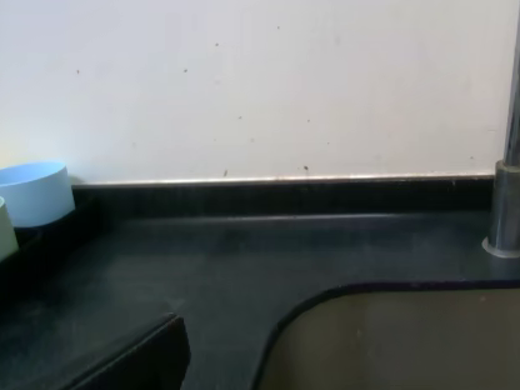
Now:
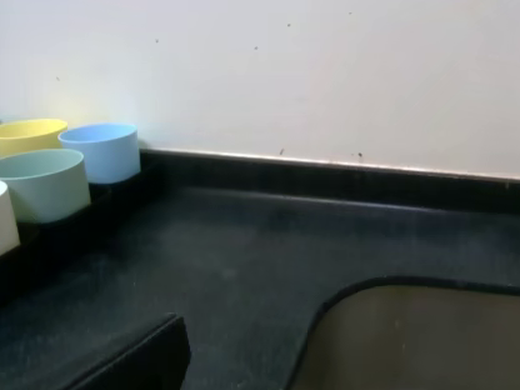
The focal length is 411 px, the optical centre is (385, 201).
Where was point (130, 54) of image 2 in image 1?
[50, 87]
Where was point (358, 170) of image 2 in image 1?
[305, 184]
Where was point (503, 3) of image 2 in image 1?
[427, 7]
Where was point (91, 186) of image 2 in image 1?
[18, 231]
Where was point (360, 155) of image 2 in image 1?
[306, 168]
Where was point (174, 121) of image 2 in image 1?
[107, 154]
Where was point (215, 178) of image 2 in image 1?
[158, 207]
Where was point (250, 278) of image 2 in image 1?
[201, 306]
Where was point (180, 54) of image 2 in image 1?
[106, 83]
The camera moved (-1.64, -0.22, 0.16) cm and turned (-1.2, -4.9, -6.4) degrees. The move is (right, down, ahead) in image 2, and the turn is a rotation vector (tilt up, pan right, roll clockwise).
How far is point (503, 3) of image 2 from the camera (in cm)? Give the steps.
Match in image 1: (427, 7)
Lens distortion: small
With the camera's turn undone = (427, 7) rotated by (1.2, 4.9, 6.4) degrees = (486, 1)
Shift in x = 486 - 503 = -17 px
Pixels from centre = 486 - 385 = 101 px
Depth = (focal length * move right - pixels from centre * move ahead) / shift = (411 * (-1.64) - 101 * 0.16) / (-17) = (-674.04 - 16.16) / (-17) = -690.2 / (-17) = 40.6 cm
